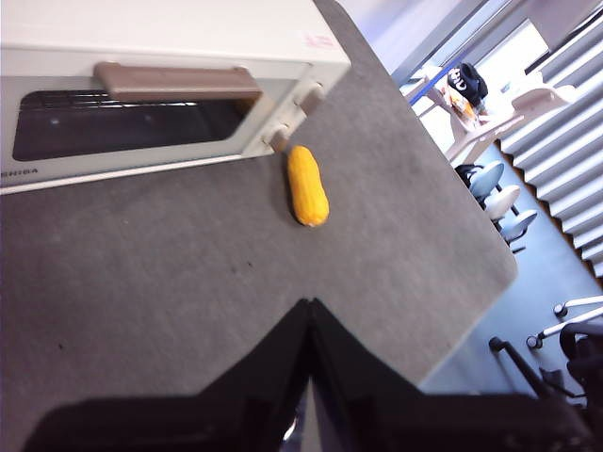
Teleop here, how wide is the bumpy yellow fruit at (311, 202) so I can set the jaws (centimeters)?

4.2

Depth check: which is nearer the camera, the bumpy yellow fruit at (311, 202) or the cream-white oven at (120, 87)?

cream-white oven

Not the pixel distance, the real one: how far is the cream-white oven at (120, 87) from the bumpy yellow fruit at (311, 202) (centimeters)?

31.6

